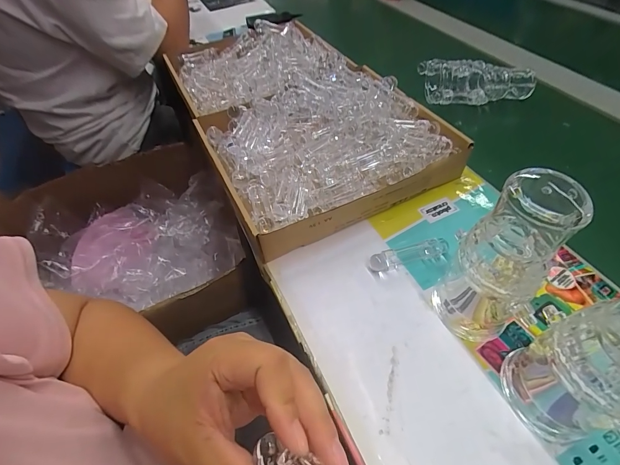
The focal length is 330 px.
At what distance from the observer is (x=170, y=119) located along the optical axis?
881 millimetres

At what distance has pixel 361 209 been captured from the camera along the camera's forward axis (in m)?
0.42

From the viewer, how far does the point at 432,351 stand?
0.34 metres

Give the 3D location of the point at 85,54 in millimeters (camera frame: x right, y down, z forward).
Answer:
(-463, -367, 687)

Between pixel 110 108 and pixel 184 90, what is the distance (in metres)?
0.30

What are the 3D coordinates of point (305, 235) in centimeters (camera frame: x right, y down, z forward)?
(-0.6, 0.4, 40.4)

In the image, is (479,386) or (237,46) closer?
(479,386)

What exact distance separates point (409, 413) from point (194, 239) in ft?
1.90

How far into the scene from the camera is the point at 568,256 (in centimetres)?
39.1

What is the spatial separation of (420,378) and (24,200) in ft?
2.69

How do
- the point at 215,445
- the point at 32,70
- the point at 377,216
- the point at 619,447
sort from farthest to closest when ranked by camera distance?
1. the point at 32,70
2. the point at 377,216
3. the point at 619,447
4. the point at 215,445

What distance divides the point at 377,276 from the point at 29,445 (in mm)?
320

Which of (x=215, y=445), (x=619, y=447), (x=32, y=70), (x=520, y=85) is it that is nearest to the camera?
(x=215, y=445)

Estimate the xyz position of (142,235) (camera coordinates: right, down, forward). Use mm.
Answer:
(-404, 7, 803)

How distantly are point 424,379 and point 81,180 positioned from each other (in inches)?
30.60

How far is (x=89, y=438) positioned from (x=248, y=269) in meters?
0.32

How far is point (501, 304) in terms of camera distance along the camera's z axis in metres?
0.34

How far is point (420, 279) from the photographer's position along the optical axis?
38.8 cm

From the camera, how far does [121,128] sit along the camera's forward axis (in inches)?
32.26

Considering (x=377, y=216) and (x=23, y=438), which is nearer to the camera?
(x=23, y=438)

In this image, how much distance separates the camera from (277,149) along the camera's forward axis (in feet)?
1.55

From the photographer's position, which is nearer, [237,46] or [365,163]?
[365,163]

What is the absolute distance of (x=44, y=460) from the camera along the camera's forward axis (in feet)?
0.62
